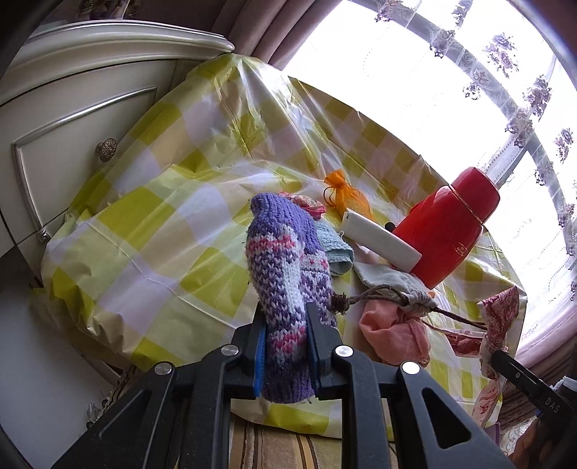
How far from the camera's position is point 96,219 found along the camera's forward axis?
144mm

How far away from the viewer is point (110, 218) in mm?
151

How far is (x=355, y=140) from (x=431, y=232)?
32.8 cm

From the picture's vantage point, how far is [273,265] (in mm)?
113

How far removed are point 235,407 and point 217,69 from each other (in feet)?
1.220

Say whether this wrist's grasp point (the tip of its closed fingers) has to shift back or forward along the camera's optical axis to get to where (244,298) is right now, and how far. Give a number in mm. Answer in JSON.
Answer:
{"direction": "forward", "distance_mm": 71}

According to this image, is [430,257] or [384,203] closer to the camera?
[430,257]

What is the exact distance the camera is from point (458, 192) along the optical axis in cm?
26.3

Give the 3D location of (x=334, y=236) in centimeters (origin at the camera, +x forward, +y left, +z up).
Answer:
(27.3, -6.3, 1.5)

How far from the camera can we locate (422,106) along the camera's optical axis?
45.5 centimetres

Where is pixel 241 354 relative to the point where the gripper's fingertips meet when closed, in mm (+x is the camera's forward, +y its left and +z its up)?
(-54, 16, -5)

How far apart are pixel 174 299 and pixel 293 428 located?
0.148 metres

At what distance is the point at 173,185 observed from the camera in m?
0.205

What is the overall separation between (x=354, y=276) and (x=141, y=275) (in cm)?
25.3

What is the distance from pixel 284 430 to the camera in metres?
0.139

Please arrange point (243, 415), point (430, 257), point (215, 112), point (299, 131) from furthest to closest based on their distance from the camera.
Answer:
point (299, 131) → point (430, 257) → point (215, 112) → point (243, 415)

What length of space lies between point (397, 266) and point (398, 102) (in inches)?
19.82

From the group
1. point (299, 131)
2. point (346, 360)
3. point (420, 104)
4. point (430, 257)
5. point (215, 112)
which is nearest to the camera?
point (346, 360)

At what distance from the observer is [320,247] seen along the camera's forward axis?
0.499 ft

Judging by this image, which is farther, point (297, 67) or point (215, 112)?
point (297, 67)

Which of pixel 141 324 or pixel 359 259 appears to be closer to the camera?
pixel 141 324

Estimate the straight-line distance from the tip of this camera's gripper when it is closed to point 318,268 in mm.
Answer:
33

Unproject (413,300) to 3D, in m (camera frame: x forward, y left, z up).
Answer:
(0.192, -0.129, -0.052)

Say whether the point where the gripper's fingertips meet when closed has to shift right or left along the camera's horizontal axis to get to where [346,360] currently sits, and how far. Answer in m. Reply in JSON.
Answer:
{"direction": "right", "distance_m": 0.022}

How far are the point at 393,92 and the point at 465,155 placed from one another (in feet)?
0.991

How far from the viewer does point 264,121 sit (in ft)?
1.025

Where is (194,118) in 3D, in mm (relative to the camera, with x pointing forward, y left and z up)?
(225, 111, 161)
